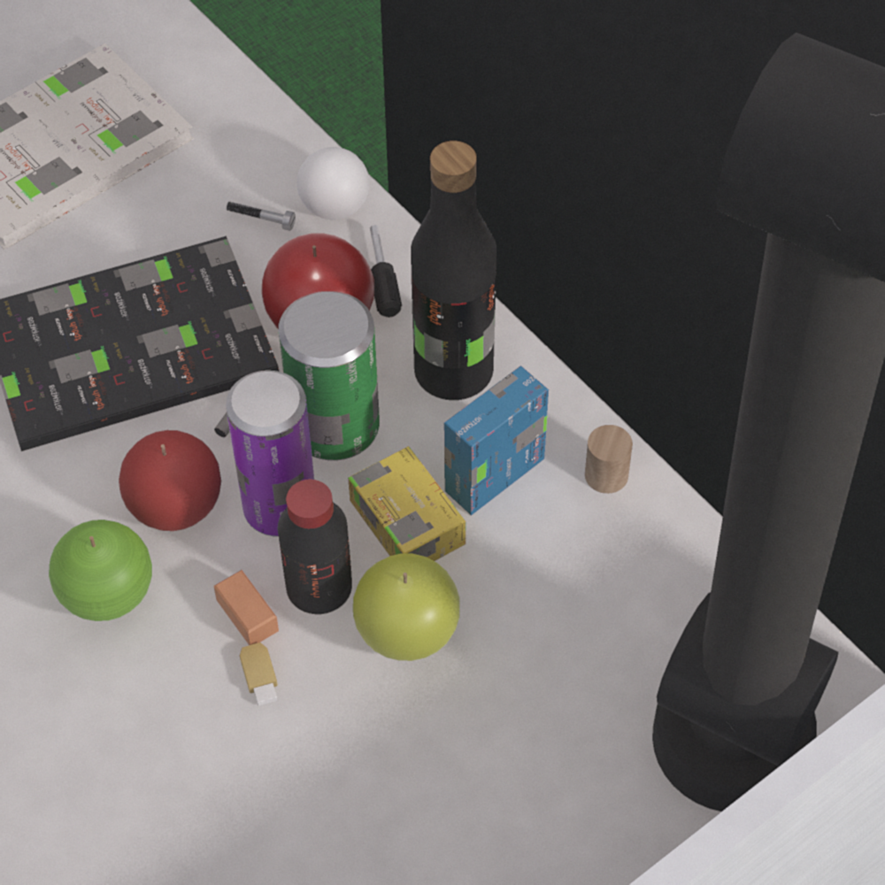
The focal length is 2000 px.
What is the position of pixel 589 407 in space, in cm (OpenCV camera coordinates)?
(10.9, -2.6, 148.2)

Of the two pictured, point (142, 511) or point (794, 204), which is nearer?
point (794, 204)

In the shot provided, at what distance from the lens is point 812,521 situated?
1.02 m

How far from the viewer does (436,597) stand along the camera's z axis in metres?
1.32

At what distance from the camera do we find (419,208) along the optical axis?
2.47 m

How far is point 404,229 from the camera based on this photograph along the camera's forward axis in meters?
1.58

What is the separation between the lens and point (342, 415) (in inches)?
55.39

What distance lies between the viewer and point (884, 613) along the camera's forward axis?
206.7 cm

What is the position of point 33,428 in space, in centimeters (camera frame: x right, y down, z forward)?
(-29.9, -1.0, 146.0)

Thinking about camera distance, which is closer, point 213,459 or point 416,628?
point 416,628

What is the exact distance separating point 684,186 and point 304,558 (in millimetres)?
769

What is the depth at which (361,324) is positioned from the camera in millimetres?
1373

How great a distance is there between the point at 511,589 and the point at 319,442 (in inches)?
6.89

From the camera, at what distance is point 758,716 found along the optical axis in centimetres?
121.2

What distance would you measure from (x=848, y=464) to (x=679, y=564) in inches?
16.99

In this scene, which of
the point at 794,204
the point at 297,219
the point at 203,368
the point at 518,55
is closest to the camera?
the point at 794,204

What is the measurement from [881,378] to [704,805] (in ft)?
2.17
